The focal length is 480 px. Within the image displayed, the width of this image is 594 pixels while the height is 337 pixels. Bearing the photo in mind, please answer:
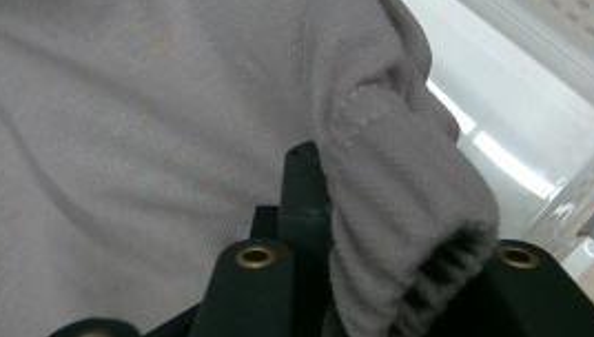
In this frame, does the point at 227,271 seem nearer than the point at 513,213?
Yes

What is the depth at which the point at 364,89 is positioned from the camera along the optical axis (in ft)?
0.256

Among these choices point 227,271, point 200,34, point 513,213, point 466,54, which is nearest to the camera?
point 227,271

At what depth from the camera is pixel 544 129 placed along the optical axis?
0.322m

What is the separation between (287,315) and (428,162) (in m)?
0.029

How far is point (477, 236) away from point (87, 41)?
131 millimetres

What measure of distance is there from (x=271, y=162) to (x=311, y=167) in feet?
0.123

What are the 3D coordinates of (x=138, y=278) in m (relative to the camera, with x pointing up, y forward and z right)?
(-0.031, 0.138, -0.044)

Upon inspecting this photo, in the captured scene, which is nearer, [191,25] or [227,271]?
[227,271]

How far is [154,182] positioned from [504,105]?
0.270m

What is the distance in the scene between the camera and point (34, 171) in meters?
0.150

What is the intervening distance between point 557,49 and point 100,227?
12.84 inches

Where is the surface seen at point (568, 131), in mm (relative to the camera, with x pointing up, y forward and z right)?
(25, 320, 185)

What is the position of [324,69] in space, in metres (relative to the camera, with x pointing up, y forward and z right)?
(0.017, 0.083, 0.005)

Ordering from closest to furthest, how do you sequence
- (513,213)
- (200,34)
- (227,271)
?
(227,271)
(200,34)
(513,213)

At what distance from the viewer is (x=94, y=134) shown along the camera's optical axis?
148mm

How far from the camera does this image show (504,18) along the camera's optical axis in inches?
13.58

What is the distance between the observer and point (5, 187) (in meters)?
0.149

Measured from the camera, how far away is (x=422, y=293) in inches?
2.71

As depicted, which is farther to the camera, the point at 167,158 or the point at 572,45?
the point at 572,45

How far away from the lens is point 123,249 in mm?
141

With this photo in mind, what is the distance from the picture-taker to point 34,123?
6.01 inches
